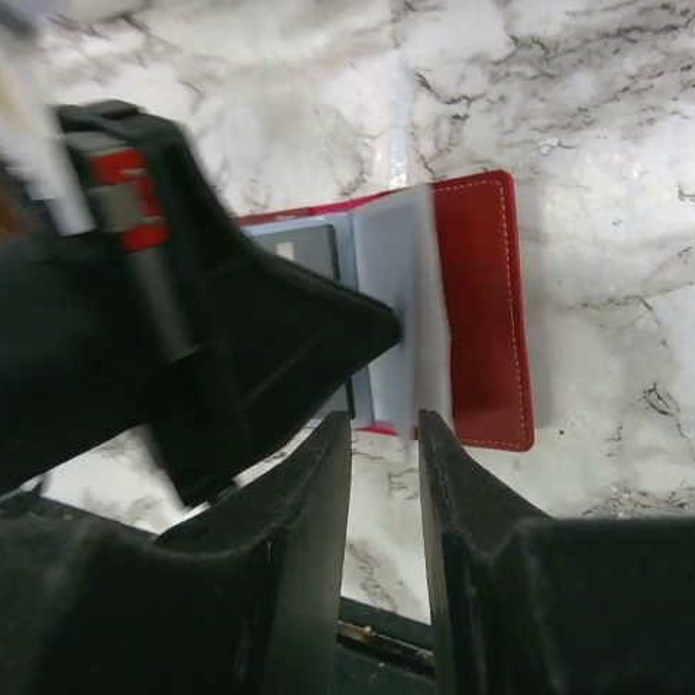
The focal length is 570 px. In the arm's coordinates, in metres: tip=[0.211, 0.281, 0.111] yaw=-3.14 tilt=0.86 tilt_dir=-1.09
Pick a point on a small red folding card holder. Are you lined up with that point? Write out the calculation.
Small red folding card holder: pixel (475, 206)
Going straight down, the gripper lands at: (493, 373)
Offset right in the picture ≈ -0.007 m
Offset up in the picture ≈ 0.065 m
Picture right, in the arm's axes = (cos(yaw), sin(yaw)) = (cos(-3.14), sin(-3.14)) = (-1.000, -0.002)
Picture up, in the arm's axes = (-sin(yaw), cos(yaw)) = (0.002, -1.000)
Move = offset right × picture right + offset up × picture up = -0.007 × (-1.000, -0.002) + 0.065 × (0.002, -1.000) = (0.007, -0.065) m
New position = tip + move = (0.211, 0.281) + (0.007, -0.065) = (0.218, 0.216) m
Length of the move = √(0.007² + (-0.065)²) = 0.065 m
Lined up (within 0.02 m)? 0.065 ≥ 0.02, so no
